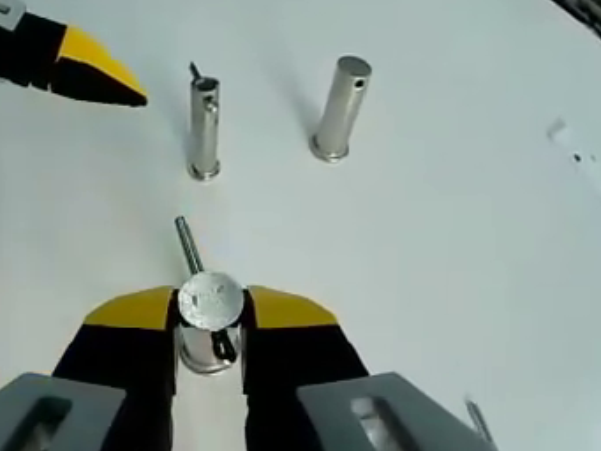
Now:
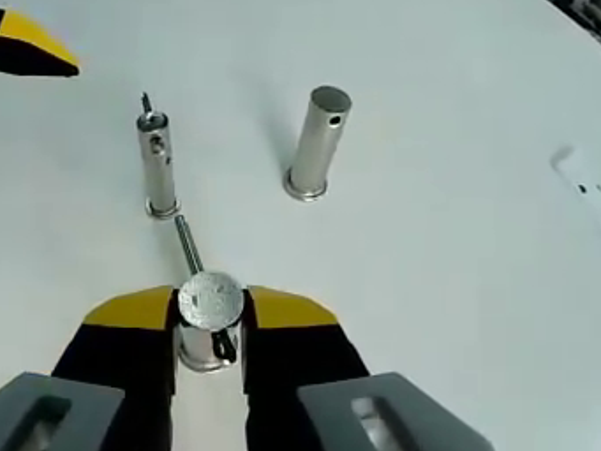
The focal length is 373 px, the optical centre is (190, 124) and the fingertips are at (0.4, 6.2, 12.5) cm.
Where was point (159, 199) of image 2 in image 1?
[204, 159]
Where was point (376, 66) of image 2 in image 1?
[383, 47]
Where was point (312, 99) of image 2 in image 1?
[339, 66]
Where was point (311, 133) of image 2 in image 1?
[337, 96]
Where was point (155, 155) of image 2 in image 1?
[208, 113]
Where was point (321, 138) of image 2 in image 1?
[346, 101]
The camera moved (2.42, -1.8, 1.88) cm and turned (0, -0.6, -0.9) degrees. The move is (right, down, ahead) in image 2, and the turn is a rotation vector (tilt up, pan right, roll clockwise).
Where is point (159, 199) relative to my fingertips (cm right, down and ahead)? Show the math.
In image 1: (204, 159)
Lens distortion: small
Without the rotation = (204, 159) rotated by (0, 0.6, 0.9) degrees = (207, 159)
Shift in x = 207 − 159 = 48 px
Pixels from centre = 207 − 190 = 17 px
Depth = (focal length × move right − pixels from centre × move ahead) / shift = (373 × 2.42 − 17 × 1.88) / 48 = (902.66 − 31.96) / 48 = 870.7 / 48 = 18.1 cm
Right of the camera = (x − centre x) × depth / focal length = (159 − 190) × 18.1 / 373 = -1.5 cm
Down from the camera = (y − centre y) × depth / focal length = (199 − 124) × 18.1 / 373 = 3.6 cm
From the fingertips = (right, down, depth) − fingertips = (-1.5, 3.6, 18.1) − (0.4, 6.2, 12.5) = (-1.9, -2.6, 5.6) cm
Would closing now pinch that exact spot? no
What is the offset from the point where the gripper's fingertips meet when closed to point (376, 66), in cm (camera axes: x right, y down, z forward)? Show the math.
In image 1: (383, 47)
Lens distortion: too large to triangulate
Estimated depth ≈ 29.3 cm
Right of the camera ≈ 16.1 cm
Down from the camera ≈ -5.1 cm
From the fingertips = (right, down, depth) − fingertips = (16.1, -5.1, 29.3) − (0.4, 6.2, 12.5) = (15.7, -11.3, 16.8) cm
Would closing now pinch that exact spot? no
